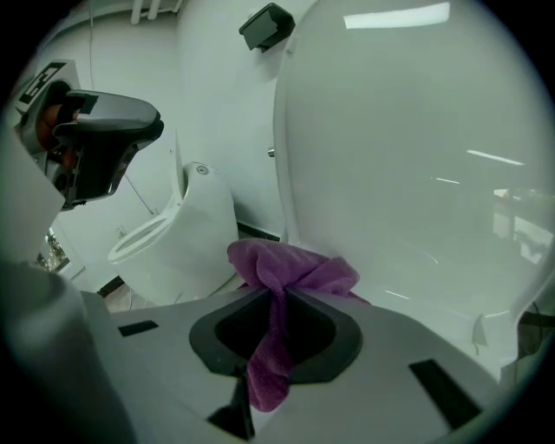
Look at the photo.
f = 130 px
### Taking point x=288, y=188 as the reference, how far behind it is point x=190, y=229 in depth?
The gap is 283 mm.

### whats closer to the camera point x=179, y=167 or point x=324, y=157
That would be point x=324, y=157.

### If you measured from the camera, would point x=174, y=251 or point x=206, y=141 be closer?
The closer one is point x=174, y=251.

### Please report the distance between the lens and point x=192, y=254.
Its depth is about 470 mm.

